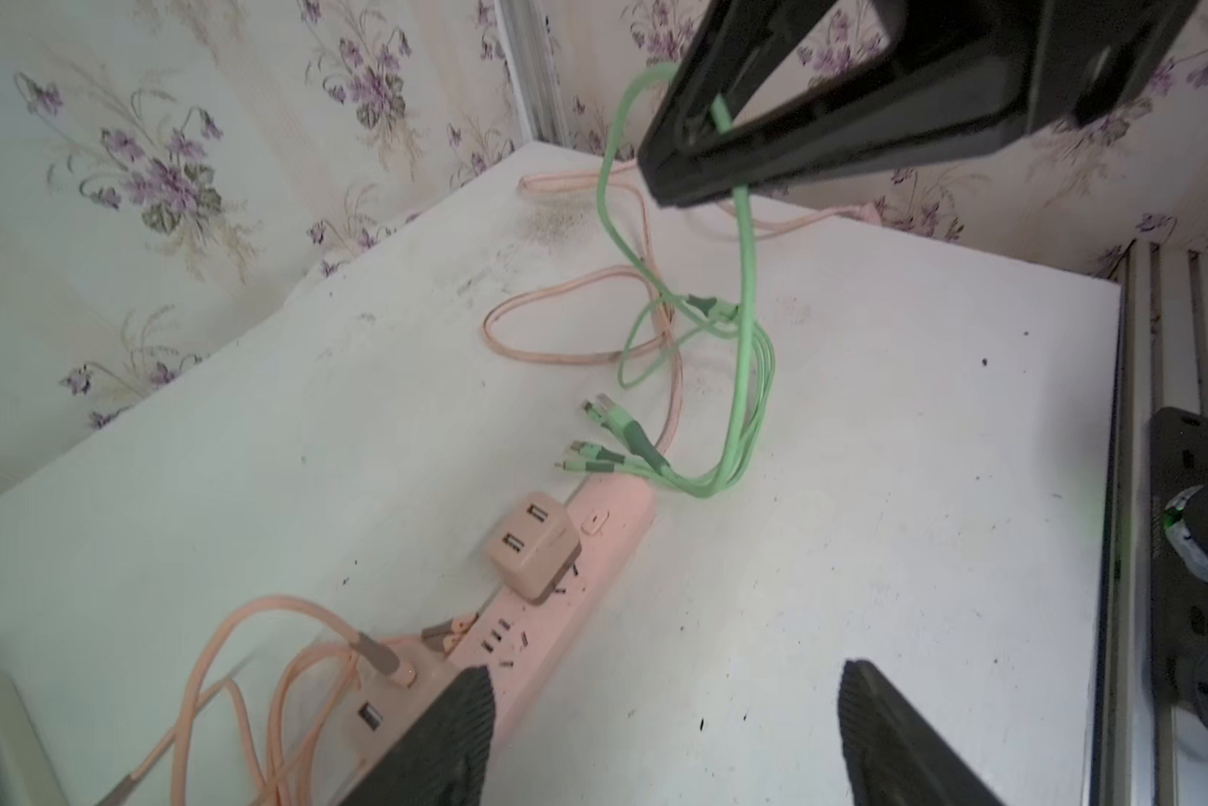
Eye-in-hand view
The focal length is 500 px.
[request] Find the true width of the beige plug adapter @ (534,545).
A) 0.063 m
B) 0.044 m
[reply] B
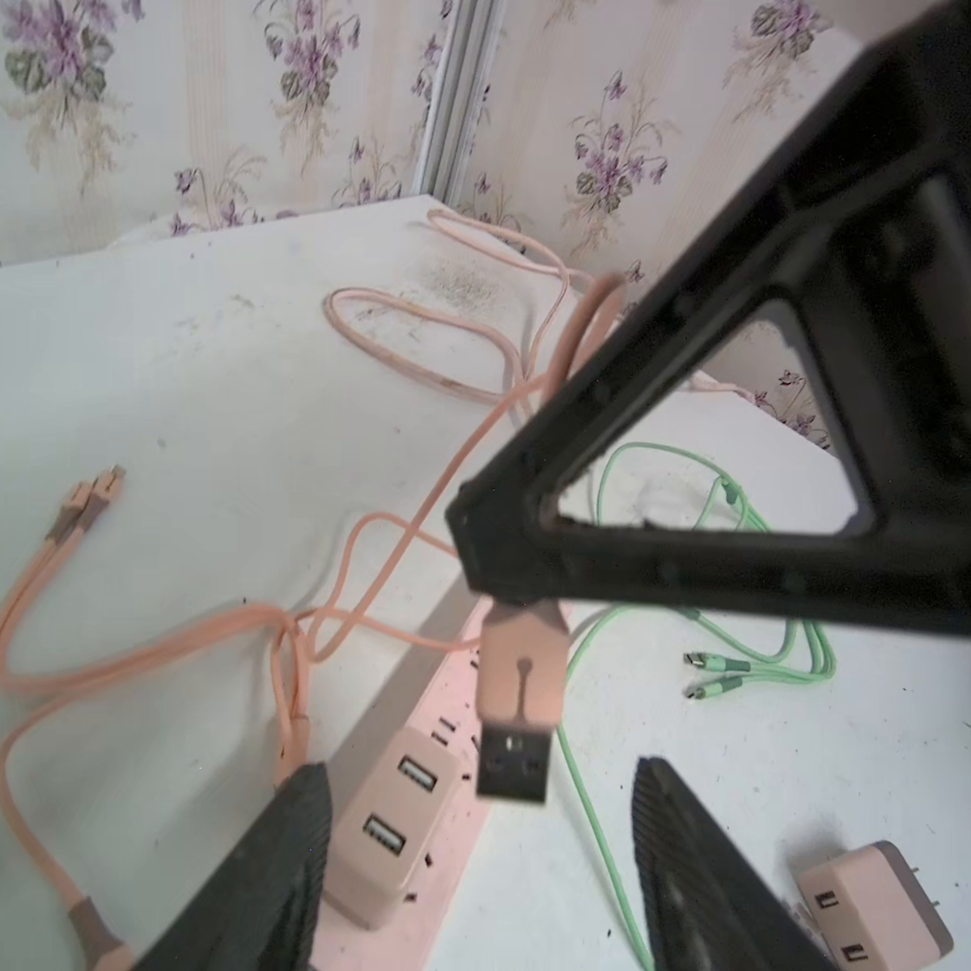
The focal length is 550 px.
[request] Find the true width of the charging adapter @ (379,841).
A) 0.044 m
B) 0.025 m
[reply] B
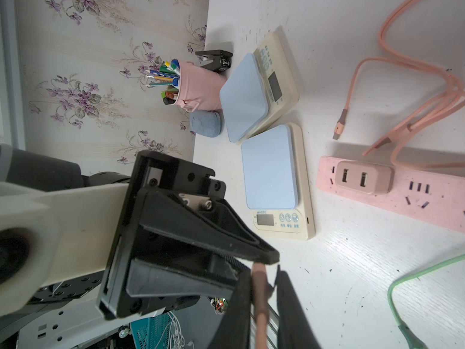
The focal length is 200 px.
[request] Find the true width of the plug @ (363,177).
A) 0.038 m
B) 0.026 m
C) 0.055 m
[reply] B
